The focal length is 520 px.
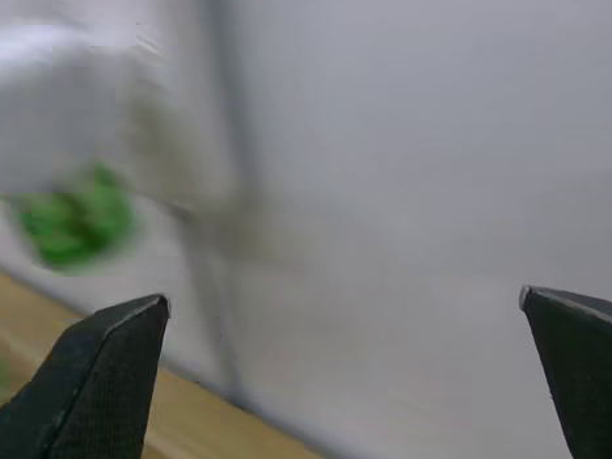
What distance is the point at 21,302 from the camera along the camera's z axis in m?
0.474

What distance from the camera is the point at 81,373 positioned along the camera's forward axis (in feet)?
0.217

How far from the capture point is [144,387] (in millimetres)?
87

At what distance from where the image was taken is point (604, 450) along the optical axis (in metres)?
0.075

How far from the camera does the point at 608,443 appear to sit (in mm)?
74

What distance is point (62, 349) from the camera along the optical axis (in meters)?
0.072
